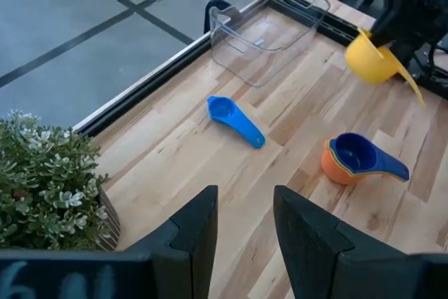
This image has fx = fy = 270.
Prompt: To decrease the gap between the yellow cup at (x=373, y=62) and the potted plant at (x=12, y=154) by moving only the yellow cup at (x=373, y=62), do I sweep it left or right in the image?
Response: left

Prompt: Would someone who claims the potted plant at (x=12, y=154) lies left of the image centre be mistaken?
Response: no

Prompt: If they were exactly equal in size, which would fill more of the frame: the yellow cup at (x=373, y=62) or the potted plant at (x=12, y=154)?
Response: the potted plant

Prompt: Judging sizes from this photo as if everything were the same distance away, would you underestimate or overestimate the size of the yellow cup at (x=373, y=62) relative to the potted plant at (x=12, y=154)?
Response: underestimate

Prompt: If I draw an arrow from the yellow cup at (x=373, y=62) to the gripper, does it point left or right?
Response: left

